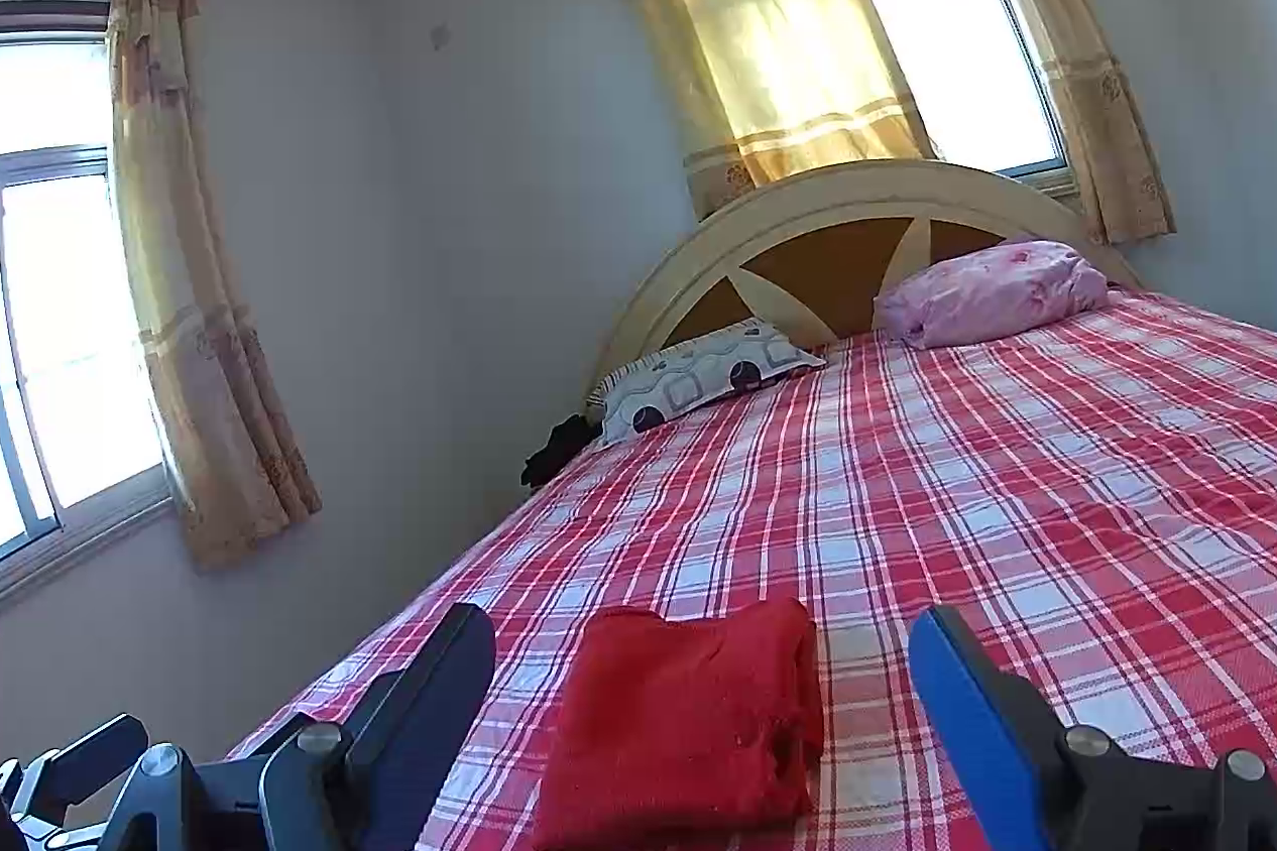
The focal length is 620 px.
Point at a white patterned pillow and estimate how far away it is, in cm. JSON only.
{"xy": [734, 360], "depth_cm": 155.8}
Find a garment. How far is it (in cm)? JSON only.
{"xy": [684, 728], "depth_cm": 37.8}
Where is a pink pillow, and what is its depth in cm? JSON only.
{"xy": [998, 291], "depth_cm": 131.8}
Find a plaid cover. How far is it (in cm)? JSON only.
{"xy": [1216, 532], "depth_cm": 39.5}
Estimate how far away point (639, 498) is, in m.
1.047
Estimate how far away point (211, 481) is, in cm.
112.1
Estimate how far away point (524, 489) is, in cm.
232.3
